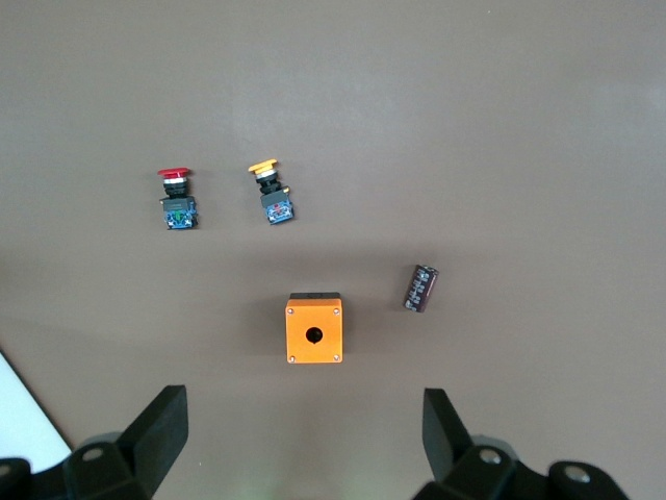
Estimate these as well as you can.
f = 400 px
**Question:** If the dark cylinder at (421, 289) and the red button at (178, 199) exchange spots in this image, where does the dark cylinder at (421, 289) sit relative to the red button at (178, 199), left or right?
**Answer:** left

**Question:** After turning this image a quarter turn clockwise, is the dark cylinder at (421, 289) below or above the red button at (178, 199)?
**Answer:** below

